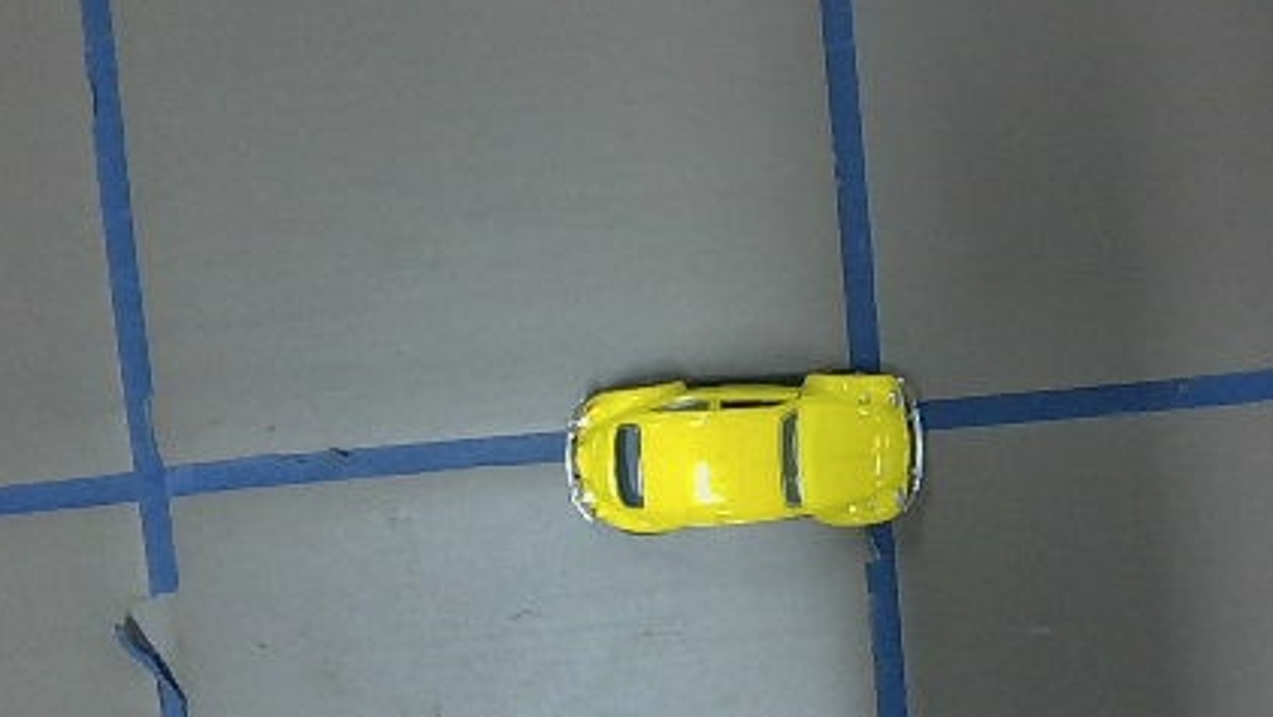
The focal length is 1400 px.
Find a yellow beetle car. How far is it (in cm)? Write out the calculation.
Position in the image: (669, 455)
Endpoints: (566, 457), (920, 446)
Apparent size = √((920 − 566)² + (457 − 446)²) = 354 px
Physical size ≈ 11.1 cm
Depth = focal length × physical size / apparent size = 1400 × 11.1 / 354 = 43.9 cm
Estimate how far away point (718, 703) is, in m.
0.46
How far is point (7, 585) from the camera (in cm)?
46.6
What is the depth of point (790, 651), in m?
0.46
